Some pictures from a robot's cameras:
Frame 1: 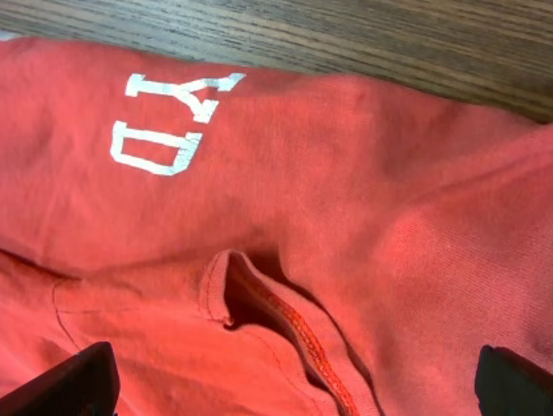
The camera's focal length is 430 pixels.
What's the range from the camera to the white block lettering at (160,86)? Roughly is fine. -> Approx. 164 millimetres
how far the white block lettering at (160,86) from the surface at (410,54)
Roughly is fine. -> Approx. 91 millimetres
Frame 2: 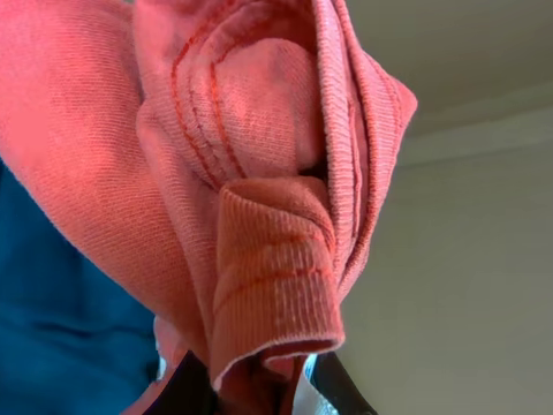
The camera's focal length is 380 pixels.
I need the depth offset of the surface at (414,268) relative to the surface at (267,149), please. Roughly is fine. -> Approx. 317 millimetres
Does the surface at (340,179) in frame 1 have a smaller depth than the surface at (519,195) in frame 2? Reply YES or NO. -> YES
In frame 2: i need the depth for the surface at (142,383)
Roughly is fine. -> Approx. 196 millimetres
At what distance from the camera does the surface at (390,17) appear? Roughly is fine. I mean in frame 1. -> Approx. 138 millimetres
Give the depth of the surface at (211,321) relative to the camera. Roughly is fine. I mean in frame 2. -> Approx. 73 millimetres
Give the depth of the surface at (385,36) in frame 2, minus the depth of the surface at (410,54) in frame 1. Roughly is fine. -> 131 millimetres
